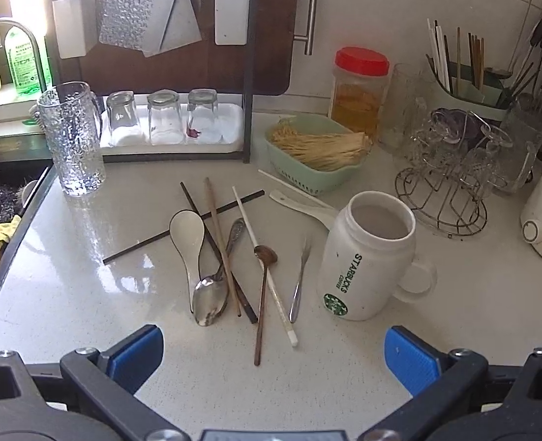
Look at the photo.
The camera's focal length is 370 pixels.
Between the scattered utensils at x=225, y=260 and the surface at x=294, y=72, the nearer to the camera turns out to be the scattered utensils at x=225, y=260.
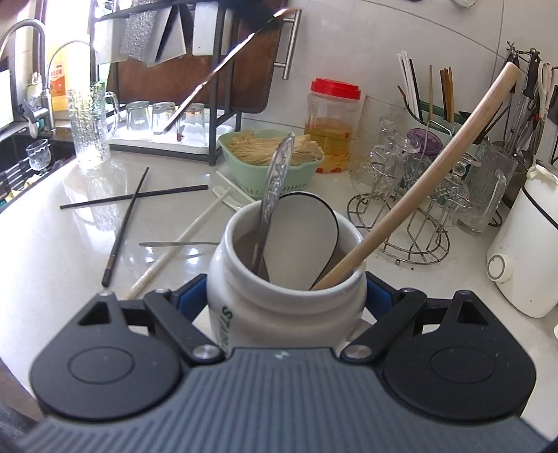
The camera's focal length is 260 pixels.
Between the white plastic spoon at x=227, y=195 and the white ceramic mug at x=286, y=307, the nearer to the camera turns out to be the white ceramic mug.
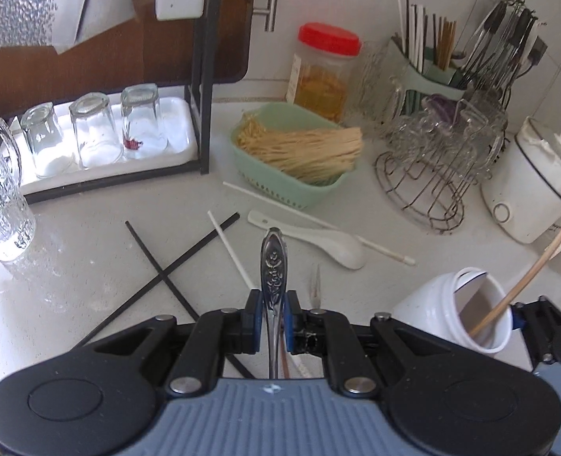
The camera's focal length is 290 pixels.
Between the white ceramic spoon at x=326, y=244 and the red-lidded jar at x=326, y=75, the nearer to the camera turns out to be the white ceramic spoon.
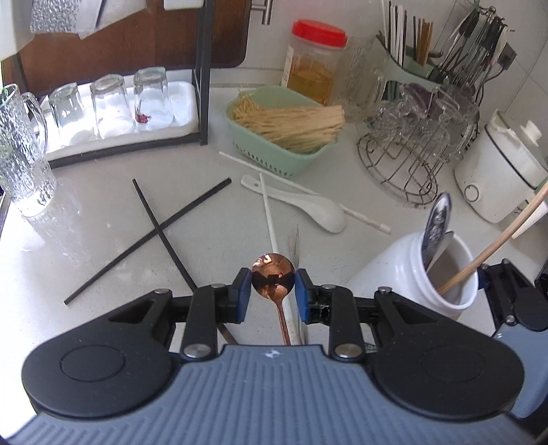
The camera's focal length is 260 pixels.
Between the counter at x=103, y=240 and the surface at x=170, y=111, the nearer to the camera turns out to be the counter at x=103, y=240.
